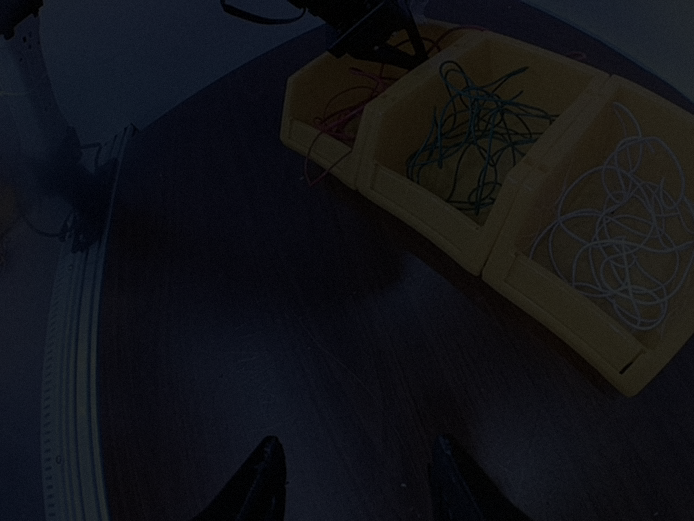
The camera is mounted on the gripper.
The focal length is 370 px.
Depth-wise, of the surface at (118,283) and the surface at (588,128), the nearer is the surface at (588,128).
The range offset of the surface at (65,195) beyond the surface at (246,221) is 9 cm.
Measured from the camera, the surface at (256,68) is 54 cm away.
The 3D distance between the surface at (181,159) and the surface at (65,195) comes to 21 cm.
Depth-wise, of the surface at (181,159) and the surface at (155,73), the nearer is the surface at (181,159).
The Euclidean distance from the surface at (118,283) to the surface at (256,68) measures 40 cm.
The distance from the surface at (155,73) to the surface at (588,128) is 70 cm.
